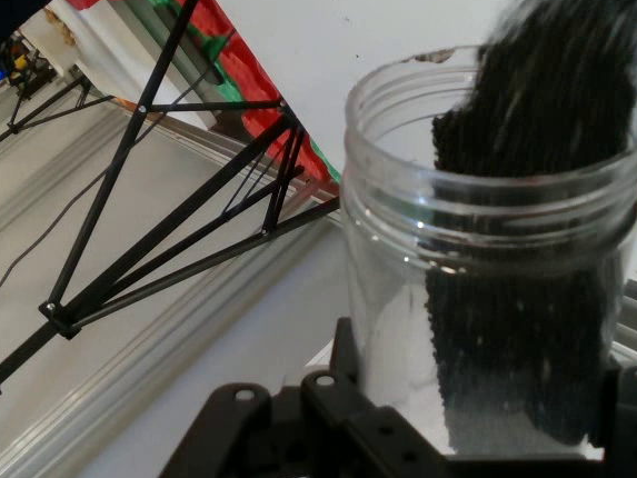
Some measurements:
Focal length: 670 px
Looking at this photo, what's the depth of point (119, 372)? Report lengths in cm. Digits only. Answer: 111.7
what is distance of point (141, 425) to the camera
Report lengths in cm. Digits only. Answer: 107.6
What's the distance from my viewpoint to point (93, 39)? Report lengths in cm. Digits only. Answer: 166.5
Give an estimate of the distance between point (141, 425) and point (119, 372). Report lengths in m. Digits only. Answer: 0.097
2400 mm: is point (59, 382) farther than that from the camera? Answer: No.
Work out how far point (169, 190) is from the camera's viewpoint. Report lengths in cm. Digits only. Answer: 189.9
